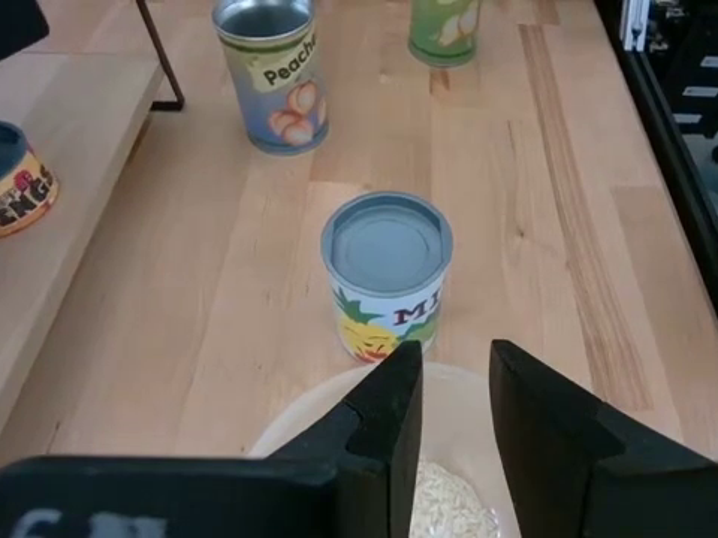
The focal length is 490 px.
* **lens-to-spot at (676, 387) distance:** 10.7 inches
* **distance from camera to the spot at (190, 339):** 12.0 inches
* **estimated depth of the spot at (130, 263):** 13.4 inches
* **farther-by the spot at (584, 69) vs the spot at (86, 181):** 5.1 inches
* **the spot at (549, 84) distance from viewpoint:** 17.2 inches
